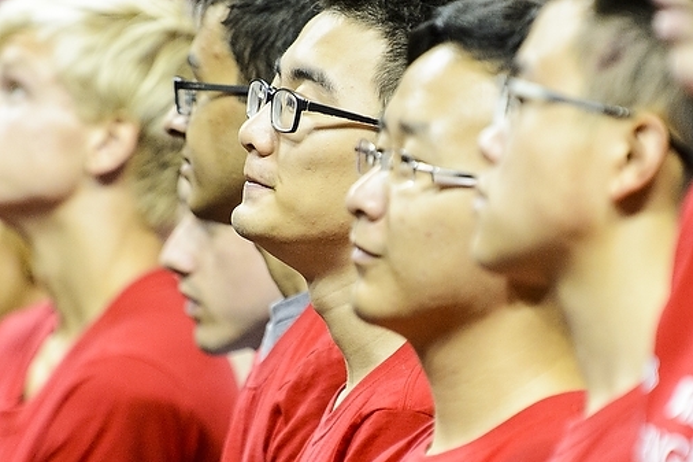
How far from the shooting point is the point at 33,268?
8.14 metres

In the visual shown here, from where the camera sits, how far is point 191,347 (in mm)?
6938

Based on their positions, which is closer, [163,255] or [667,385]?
[667,385]

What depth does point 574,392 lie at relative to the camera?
16.4 ft

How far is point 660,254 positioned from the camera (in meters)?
4.49

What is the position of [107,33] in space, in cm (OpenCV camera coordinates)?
(-48, -39, 762)

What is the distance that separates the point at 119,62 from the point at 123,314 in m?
0.69

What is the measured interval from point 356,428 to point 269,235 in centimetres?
35

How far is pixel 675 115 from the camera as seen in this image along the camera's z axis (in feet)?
14.9

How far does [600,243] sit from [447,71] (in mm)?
779

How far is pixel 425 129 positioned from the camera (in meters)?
5.11

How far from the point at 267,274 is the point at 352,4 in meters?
1.18

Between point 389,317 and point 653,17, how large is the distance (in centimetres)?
67

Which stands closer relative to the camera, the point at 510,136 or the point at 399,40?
the point at 510,136

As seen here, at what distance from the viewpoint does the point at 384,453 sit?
5.51 meters

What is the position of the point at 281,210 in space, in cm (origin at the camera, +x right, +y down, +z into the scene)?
(-10, -3, 584)

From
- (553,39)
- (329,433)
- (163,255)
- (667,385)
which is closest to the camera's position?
(667,385)

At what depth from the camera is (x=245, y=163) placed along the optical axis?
6187 millimetres

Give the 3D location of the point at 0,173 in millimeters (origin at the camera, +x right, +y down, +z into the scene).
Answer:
(-672, -112, 7429)

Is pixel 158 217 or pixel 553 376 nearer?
pixel 553 376

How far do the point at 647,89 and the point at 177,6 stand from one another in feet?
11.3

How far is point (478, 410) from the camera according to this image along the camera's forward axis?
197 inches

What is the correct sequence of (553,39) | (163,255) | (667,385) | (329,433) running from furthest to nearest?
1. (163,255)
2. (329,433)
3. (553,39)
4. (667,385)
